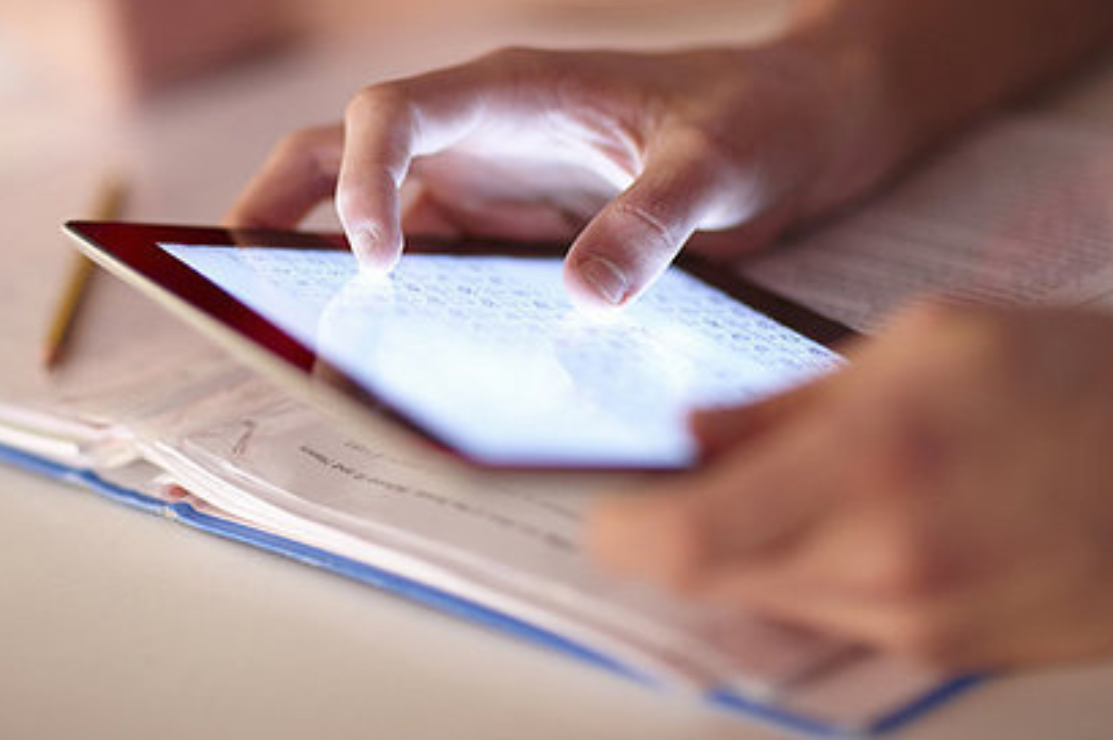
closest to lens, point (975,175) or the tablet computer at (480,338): tablet computer at (480,338)
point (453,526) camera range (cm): 64
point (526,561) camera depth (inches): 24
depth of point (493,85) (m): 0.73
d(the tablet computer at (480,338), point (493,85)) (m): 0.10
